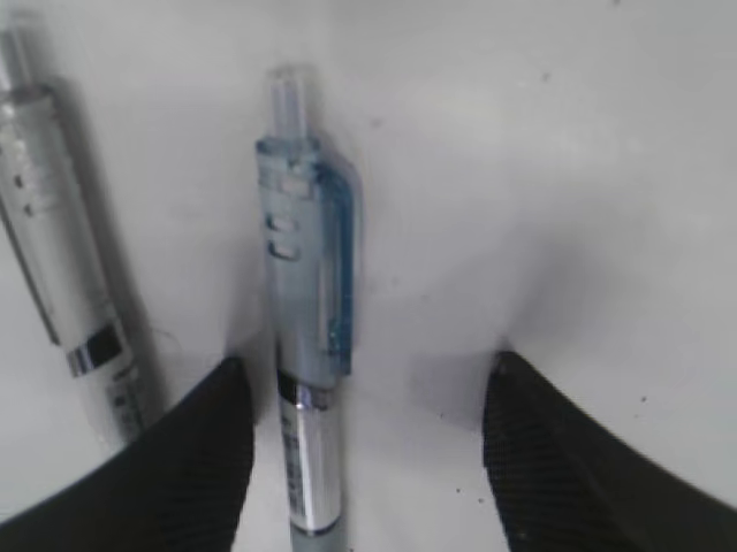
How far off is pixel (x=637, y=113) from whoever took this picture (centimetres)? 9.5 cm
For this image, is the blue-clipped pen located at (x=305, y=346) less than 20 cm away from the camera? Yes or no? Yes
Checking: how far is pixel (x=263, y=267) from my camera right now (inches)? 4.3 in
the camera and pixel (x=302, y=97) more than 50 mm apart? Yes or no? Yes
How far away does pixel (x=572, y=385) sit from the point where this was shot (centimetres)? 11.9 cm
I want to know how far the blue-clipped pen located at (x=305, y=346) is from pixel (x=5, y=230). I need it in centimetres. 6.0 cm
